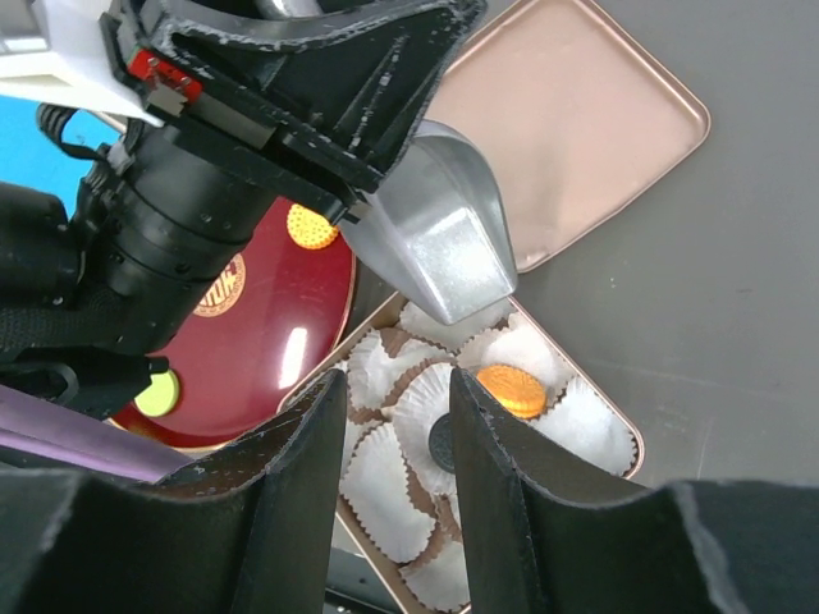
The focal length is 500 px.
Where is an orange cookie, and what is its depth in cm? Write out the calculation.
Location: (509, 384)
Opposite edges: (493, 366), (540, 413)
Span in the image = √((540 − 493)² + (413 − 366)²) = 66 px
True span ≈ 4.4 cm
Depth = focal length × true span / span in the image = 500 × 4.4 / 66 = 33.3 cm
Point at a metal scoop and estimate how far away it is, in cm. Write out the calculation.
Location: (430, 233)
Opposite edges: (400, 290), (493, 175)
Span in the image = √((493 − 400)² + (290 − 175)²) = 148 px
True span ≈ 7.4 cm
Depth = focal length × true span / span in the image = 500 × 7.4 / 148 = 25.0 cm
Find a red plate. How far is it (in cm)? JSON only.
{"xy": [271, 319], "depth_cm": 42.8}
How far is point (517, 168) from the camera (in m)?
0.393
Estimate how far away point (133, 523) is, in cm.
3.7
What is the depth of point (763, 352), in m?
0.327
